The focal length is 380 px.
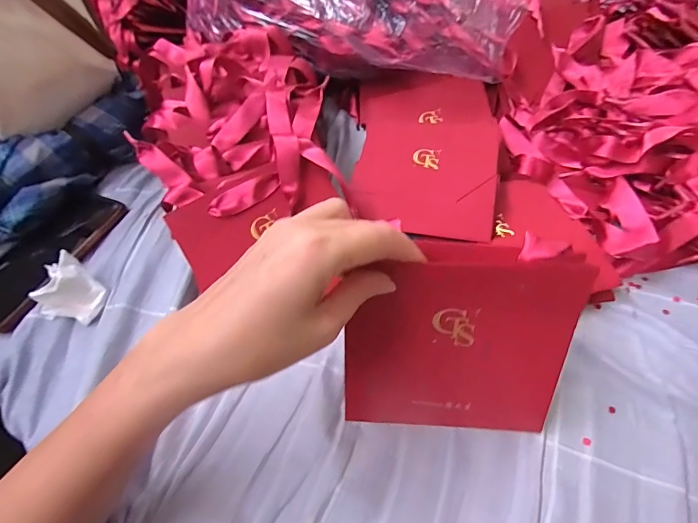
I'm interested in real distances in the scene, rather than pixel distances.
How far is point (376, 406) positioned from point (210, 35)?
557 mm

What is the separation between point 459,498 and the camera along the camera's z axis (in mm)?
249

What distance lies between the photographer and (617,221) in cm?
35.4

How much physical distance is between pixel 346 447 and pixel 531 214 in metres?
0.271

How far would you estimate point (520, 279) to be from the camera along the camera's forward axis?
8.42 inches

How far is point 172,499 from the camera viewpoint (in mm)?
256

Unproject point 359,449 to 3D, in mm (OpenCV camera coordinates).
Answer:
(7, 134, 268)

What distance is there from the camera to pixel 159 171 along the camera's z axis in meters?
0.327

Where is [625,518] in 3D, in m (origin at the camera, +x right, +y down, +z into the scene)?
(0.174, 0.162, 0.240)

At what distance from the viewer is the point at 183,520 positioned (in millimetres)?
250

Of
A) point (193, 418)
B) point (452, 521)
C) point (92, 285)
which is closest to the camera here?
point (452, 521)

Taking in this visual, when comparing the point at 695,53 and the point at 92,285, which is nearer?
the point at 92,285

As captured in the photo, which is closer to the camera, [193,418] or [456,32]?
[193,418]

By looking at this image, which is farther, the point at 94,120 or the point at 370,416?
the point at 94,120

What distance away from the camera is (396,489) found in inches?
10.03

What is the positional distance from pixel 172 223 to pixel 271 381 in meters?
0.152

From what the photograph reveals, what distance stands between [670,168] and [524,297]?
27.5 cm

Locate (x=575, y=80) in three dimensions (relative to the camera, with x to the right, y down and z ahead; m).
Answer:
(0.270, -0.216, 0.449)

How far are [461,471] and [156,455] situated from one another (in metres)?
0.216

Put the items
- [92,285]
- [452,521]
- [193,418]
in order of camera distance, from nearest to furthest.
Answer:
[452,521]
[193,418]
[92,285]

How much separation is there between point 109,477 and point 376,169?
318mm

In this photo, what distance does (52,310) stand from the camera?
0.340 metres

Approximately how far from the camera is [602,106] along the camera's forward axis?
0.421m
